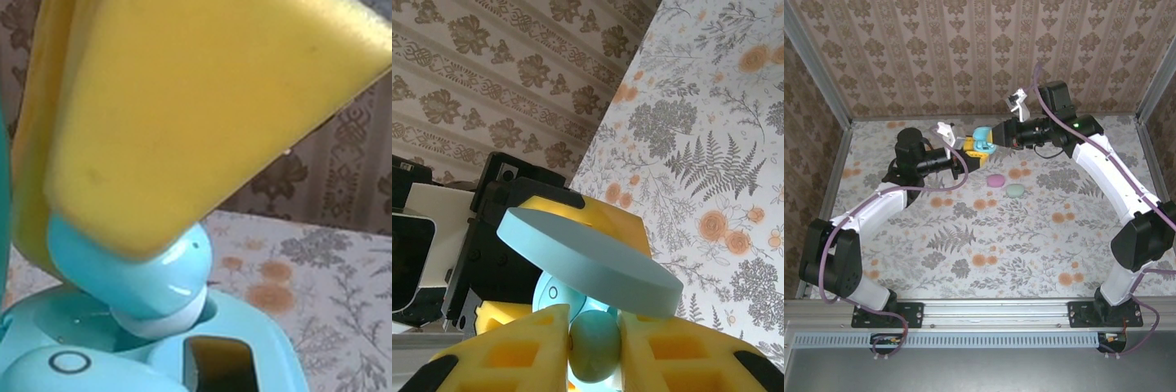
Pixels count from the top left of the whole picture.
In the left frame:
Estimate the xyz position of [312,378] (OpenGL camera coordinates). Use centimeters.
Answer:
(8.4, -13.4, -52.8)

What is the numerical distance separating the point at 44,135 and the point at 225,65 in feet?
0.115

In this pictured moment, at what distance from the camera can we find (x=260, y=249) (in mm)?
675

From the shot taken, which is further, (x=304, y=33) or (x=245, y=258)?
(x=245, y=258)

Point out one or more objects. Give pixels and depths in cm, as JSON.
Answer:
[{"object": "dark pocket", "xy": [223, 373], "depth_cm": 8.8}]

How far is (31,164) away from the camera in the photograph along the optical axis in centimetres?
9.6

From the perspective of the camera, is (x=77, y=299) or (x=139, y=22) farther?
(x=77, y=299)

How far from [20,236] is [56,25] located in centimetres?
3.6

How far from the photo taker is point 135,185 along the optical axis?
7.8 centimetres

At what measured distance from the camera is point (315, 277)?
25.17 inches

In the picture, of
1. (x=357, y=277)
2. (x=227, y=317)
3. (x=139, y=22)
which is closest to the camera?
(x=139, y=22)

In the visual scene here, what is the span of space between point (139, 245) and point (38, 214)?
0.019m

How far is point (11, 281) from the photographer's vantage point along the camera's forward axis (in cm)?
60.3

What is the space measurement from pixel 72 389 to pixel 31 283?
1.808 feet

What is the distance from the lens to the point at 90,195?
0.256ft

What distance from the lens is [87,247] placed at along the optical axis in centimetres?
8.3

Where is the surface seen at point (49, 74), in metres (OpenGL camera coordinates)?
(-0.022, 0.018, -0.104)

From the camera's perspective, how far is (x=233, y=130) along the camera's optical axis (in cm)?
7.6
